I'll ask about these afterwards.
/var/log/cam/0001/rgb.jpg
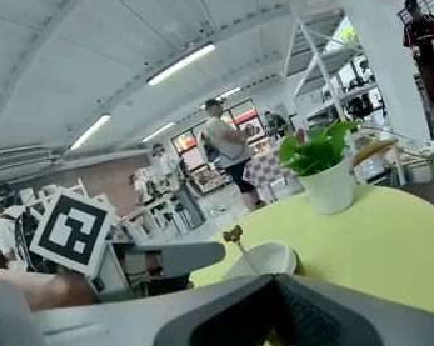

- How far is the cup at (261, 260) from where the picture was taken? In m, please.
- 0.23 metres
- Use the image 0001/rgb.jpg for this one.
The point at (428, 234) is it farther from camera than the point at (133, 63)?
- Nope
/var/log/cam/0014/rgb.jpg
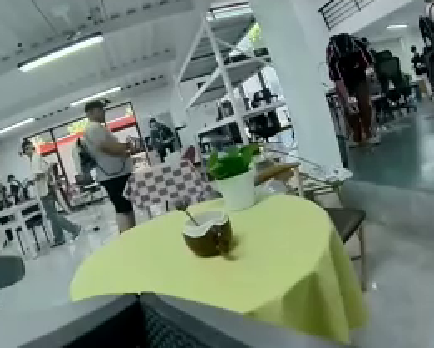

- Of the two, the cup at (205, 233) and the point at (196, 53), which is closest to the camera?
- The cup at (205, 233)
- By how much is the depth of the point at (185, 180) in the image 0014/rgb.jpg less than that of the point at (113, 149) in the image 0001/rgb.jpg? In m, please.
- 3.04 metres
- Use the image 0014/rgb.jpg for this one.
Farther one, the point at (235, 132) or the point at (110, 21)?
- The point at (235, 132)
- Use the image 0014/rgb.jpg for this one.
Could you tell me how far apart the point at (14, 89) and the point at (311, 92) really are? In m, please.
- 4.54 metres
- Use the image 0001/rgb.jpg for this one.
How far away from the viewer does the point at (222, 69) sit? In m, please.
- 4.24 metres
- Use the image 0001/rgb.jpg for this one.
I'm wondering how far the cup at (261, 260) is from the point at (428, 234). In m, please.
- 0.23 metres
